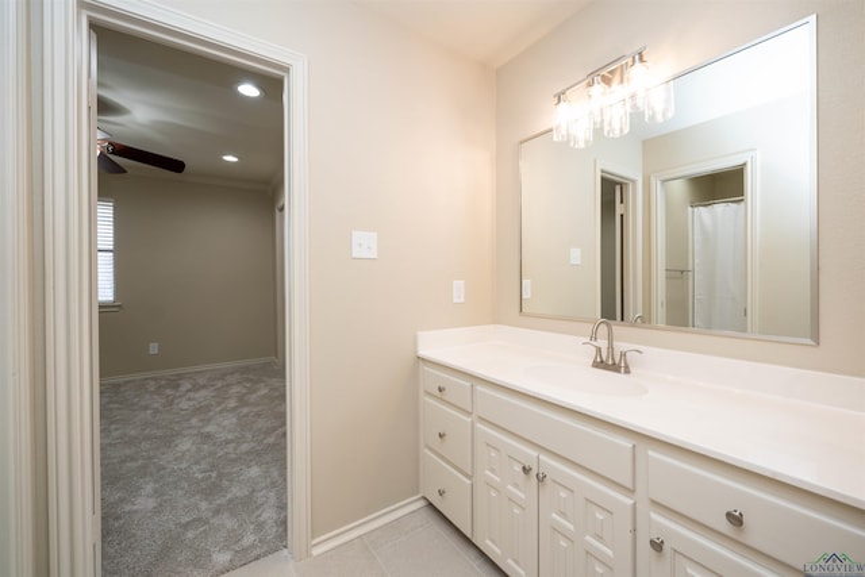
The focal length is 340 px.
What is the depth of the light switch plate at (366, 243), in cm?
160.1
